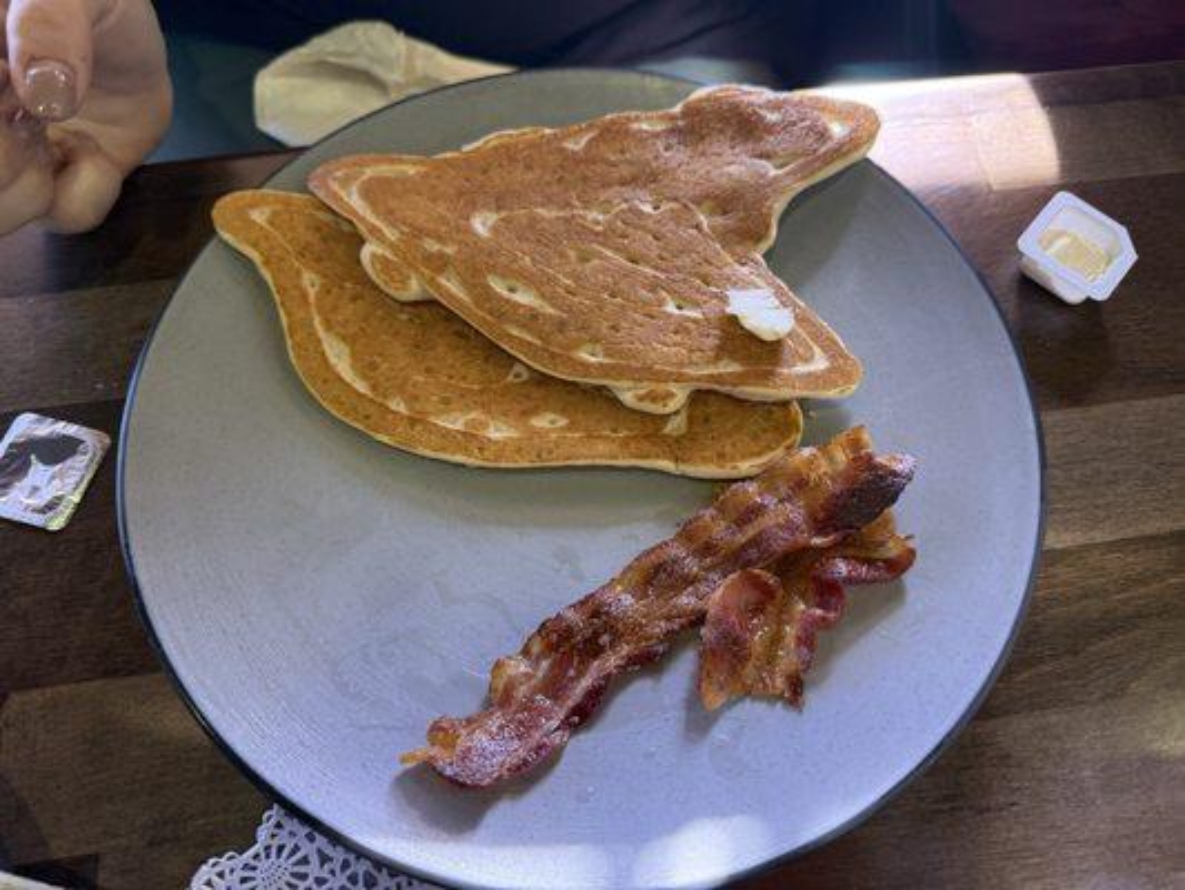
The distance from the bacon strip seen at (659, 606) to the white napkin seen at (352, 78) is 0.282 m.
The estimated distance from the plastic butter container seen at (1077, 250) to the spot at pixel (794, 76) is 0.167 m.
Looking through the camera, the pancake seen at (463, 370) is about 0.443 m away.
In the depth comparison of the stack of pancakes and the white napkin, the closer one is the stack of pancakes.
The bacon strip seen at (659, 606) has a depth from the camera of 0.399 m.
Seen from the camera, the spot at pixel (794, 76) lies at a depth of 0.600 m.
